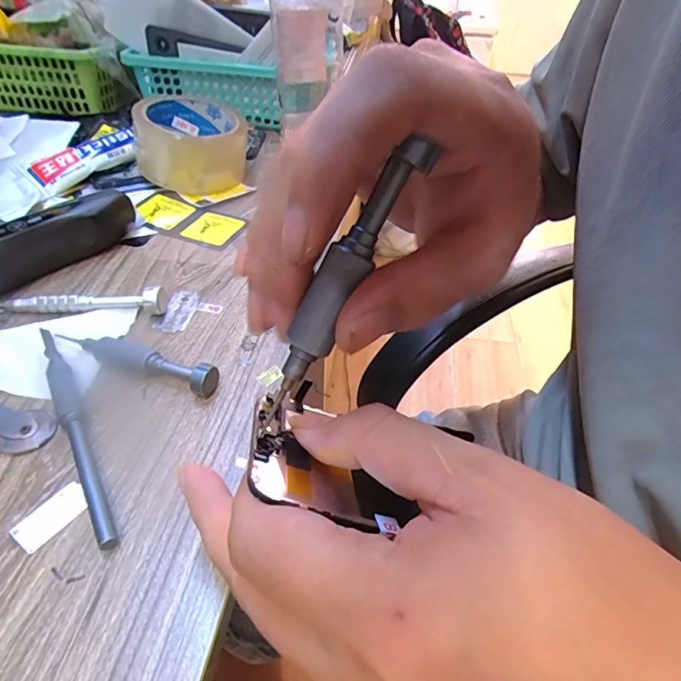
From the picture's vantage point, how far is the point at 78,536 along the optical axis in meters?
0.208

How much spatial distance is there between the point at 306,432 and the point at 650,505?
7.20 inches

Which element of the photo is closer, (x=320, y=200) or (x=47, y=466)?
(x=320, y=200)

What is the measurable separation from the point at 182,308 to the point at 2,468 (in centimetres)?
13.6

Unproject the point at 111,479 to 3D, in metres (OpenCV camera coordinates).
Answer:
(-0.111, 0.067, 0.228)

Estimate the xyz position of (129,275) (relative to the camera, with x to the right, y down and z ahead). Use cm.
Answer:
(-15.5, -4.8, 34.5)

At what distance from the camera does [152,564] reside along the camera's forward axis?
0.201m

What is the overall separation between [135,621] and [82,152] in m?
0.404

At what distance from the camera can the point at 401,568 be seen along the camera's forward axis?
0.106 metres

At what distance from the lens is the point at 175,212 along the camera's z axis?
40.8 cm

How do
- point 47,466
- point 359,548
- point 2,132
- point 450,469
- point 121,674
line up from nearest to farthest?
1. point 359,548
2. point 450,469
3. point 121,674
4. point 47,466
5. point 2,132

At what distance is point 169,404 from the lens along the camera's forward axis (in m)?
0.262

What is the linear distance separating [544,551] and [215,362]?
0.717ft

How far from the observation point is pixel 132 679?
0.172m

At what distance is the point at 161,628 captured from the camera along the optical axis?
0.184 m

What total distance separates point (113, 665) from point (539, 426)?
0.960 feet

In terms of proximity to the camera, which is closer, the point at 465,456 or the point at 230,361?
the point at 465,456

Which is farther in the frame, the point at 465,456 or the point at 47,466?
the point at 47,466

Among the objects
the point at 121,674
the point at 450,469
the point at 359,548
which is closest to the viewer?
the point at 359,548

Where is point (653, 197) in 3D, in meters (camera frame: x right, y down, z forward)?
(0.151, -0.069, 0.228)

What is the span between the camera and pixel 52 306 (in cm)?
30.6

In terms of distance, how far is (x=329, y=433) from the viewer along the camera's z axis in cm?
15.2

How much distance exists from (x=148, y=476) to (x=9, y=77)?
22.77 inches
